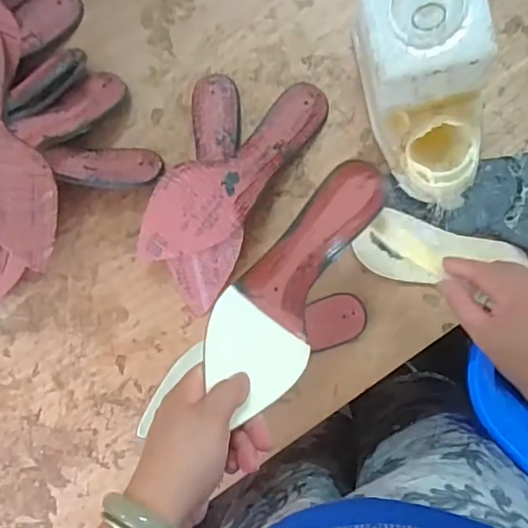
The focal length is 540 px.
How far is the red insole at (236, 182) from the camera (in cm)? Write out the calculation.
Edge pixels: (136, 245), (326, 115)
Physical size ≈ 24.1 cm
Apparent size = √((326 - 136)² + (245 - 115)²) = 230 px
Depth = focal length × physical size / apparent size = 540 × 24.1 / 230 = 56.6 cm
